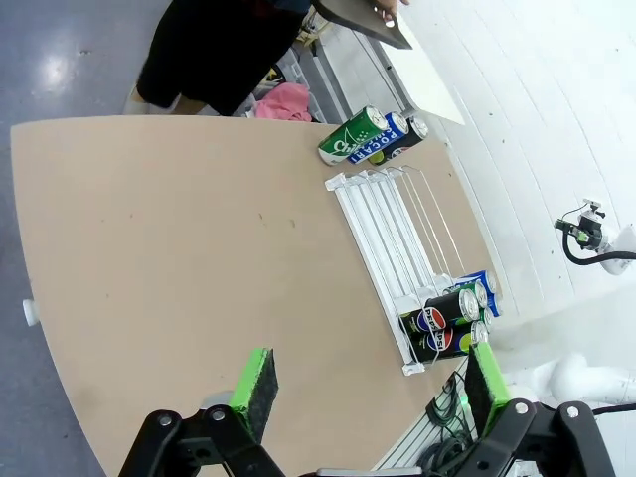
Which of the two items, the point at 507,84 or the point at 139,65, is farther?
the point at 507,84

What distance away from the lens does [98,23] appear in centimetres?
129.9

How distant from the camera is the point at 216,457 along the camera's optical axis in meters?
0.094

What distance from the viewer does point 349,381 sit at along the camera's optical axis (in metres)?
0.518

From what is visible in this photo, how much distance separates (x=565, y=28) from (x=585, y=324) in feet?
5.603

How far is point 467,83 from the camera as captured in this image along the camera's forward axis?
6.206 feet

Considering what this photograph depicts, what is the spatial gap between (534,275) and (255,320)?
1.926 meters

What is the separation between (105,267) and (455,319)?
1.662 ft

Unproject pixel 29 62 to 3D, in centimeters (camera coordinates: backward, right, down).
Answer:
(-101.6, -120.6, -75.6)

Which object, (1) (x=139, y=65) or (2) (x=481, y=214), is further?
(2) (x=481, y=214)

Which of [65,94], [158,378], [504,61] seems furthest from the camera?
[504,61]

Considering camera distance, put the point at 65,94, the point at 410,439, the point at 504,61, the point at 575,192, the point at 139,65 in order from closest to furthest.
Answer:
the point at 410,439
the point at 65,94
the point at 139,65
the point at 575,192
the point at 504,61

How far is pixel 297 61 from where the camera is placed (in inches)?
88.42

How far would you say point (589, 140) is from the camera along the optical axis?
58.77 inches

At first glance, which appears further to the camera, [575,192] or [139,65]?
[575,192]

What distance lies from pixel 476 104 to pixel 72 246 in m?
2.140

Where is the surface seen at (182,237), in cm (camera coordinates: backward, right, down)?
(-41.3, -16.1, -0.6)

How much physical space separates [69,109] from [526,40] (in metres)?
2.327

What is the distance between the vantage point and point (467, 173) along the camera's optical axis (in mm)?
2009

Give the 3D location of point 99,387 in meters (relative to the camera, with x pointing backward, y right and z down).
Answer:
(-0.291, -0.214, 0.143)

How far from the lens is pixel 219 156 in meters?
0.489

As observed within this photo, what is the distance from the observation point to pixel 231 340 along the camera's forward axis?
1.353 ft

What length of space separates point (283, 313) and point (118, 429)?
0.262 m
